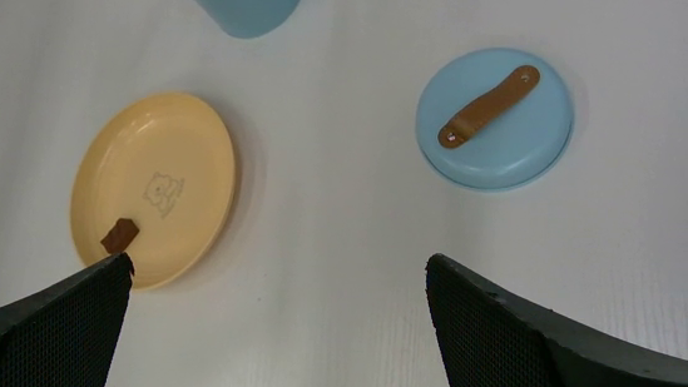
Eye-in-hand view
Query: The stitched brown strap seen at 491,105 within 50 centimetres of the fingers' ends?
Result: Yes.
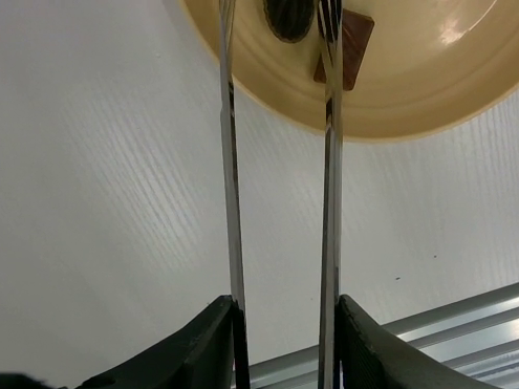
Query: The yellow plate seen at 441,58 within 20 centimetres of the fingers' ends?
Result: Yes.
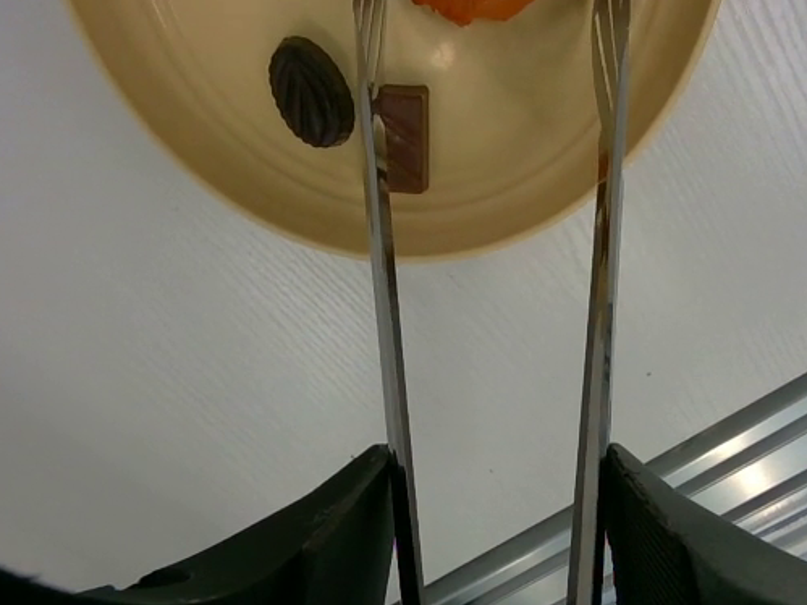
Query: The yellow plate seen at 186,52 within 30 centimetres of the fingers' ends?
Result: Yes.
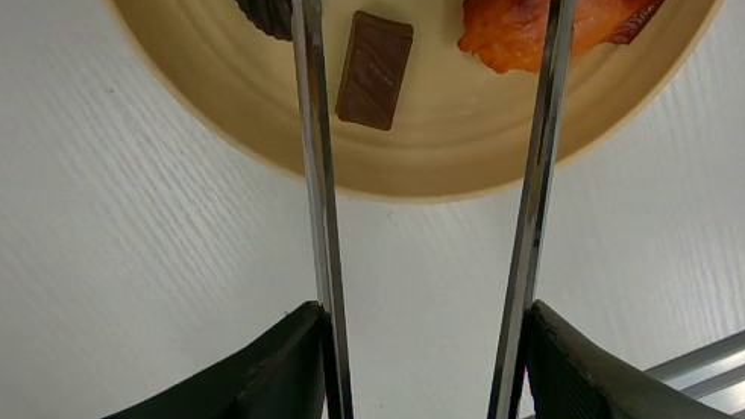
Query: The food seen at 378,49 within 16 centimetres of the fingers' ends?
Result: Yes.
